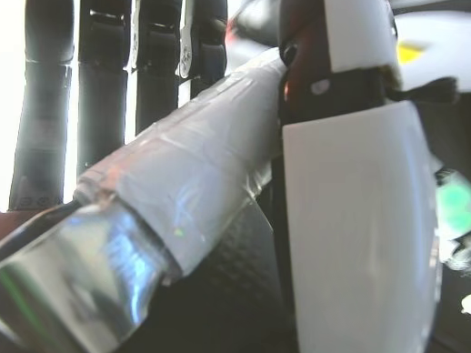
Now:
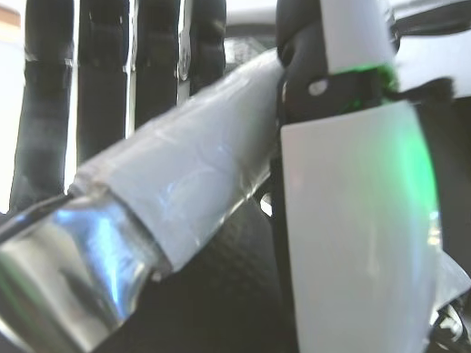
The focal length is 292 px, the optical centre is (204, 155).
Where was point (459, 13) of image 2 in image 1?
out of view
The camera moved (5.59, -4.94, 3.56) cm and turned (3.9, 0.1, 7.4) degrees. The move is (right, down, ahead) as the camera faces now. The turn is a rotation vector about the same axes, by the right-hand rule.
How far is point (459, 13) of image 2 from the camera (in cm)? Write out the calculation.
Same point in image 1: out of view, so can't triangulate
Depth ~ 19.2 cm
